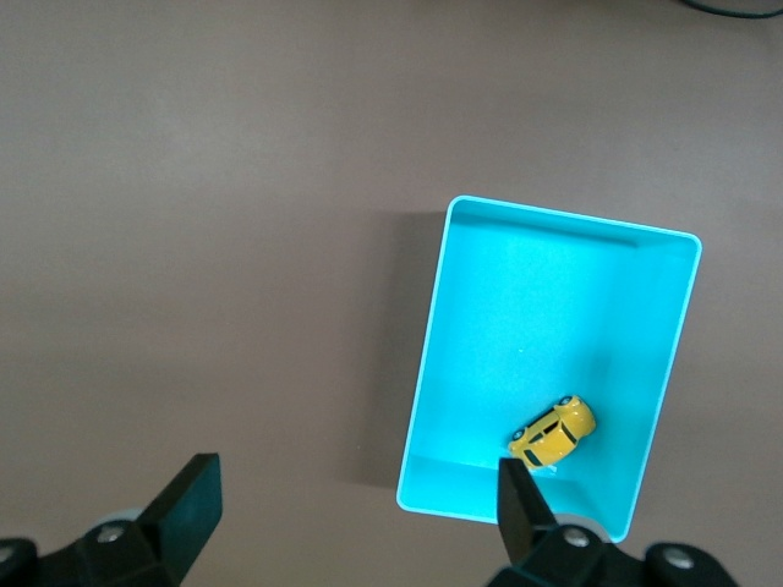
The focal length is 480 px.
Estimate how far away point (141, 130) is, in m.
0.538
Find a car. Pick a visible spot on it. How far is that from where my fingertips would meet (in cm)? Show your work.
Where the fingertips would meet: at (363, 467), depth: about 16.4 cm
Car: at (553, 431), depth: about 53.3 cm
Ahead = object depth - fingertip depth = 53.3 - 16.4 = 36.9 cm
Right of the fingertips: about 19.1 cm
Down from the fingertips: about 9.4 cm
Total distance = sqrt(ahead^2 + right^2 + down^2) = sqrt(36.9^2 + 19.1^2 + 9.4^2) = 42.6 cm
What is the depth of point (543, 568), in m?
0.094
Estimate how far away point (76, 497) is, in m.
0.594
